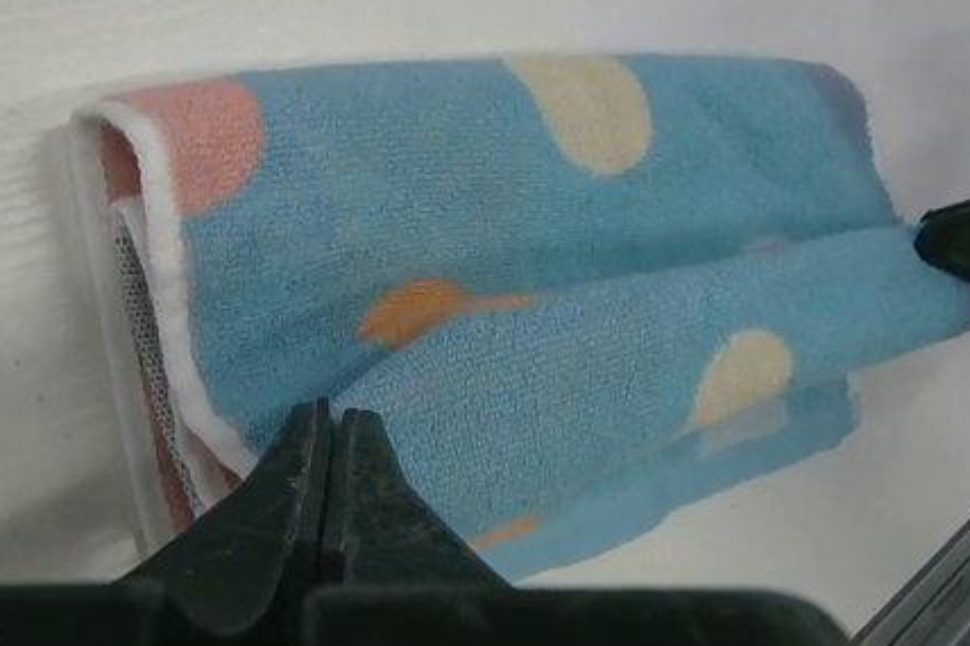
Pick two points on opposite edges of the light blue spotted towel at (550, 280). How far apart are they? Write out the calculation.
Actual span: about 13.0 cm
Edge pixels: (534, 56), (570, 560)
Span in the image = sqrt((570 - 534)^2 + (560 - 56)^2) = 505 px
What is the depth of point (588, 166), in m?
0.23
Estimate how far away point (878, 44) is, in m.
0.36
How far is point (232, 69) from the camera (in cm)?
20.2
